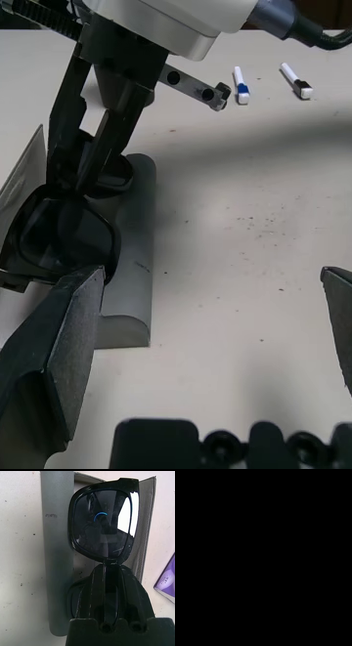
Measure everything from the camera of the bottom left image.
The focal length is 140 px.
true distance pixel (x=86, y=599) to the black sunglasses near (x=103, y=521): 2.3 inches.
true distance pixel (x=132, y=565) to pixel (x=125, y=496): 2.7 inches.
true distance pixel (x=132, y=583) to pixel (x=90, y=566): 3.1 inches.
true distance pixel (x=154, y=513) to pixel (x=74, y=498): 5.4 inches.
nearer of the black sunglasses near (x=103, y=521) and pixel (x=154, y=513): The black sunglasses near (x=103, y=521).
pixel (x=125, y=496) depth from viewpoint: 4.0 inches.
camera depth of pixel (x=90, y=566): 6.5 inches.
